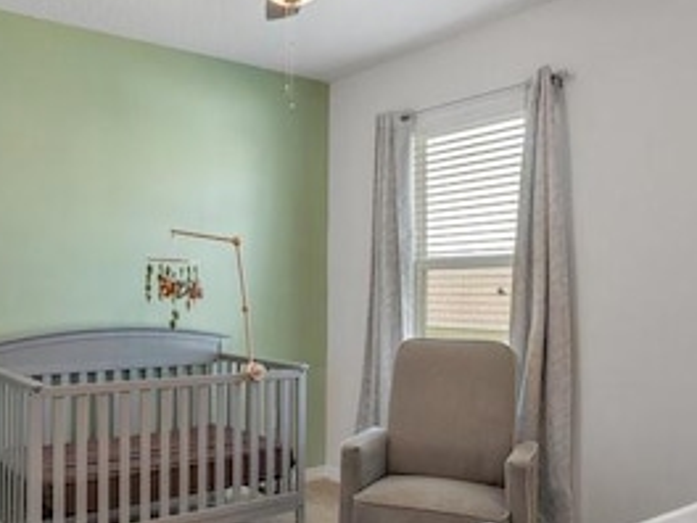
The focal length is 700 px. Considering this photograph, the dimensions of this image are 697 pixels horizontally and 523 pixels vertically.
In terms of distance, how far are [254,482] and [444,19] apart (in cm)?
236

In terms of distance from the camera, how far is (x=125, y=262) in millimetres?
3511

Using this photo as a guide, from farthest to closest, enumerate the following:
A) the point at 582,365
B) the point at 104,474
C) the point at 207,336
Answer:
the point at 207,336 > the point at 582,365 > the point at 104,474

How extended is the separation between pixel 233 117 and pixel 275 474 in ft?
6.58

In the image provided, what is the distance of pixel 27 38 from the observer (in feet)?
10.4

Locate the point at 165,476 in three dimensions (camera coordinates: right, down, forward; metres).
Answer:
(-0.79, 0.91, 2.86)

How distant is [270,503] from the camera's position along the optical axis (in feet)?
10.6

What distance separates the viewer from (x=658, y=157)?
308 centimetres

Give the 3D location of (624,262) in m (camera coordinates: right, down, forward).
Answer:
(1.08, 0.01, 3.15)

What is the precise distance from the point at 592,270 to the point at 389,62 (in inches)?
65.8

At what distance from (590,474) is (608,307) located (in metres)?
0.71

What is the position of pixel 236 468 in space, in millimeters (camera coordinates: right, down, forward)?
(-526, 939, 3110)

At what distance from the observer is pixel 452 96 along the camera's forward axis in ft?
12.5

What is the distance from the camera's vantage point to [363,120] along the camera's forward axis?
4.31m

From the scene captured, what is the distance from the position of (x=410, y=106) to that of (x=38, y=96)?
77.7 inches

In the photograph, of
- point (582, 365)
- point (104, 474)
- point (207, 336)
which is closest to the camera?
point (104, 474)

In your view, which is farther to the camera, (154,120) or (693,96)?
(154,120)

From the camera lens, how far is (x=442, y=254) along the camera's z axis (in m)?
3.90

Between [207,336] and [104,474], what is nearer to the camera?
[104,474]

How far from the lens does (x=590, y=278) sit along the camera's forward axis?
3246 mm

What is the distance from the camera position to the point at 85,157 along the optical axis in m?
3.37

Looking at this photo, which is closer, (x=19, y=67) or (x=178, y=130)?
(x=19, y=67)

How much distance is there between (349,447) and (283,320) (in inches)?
61.1
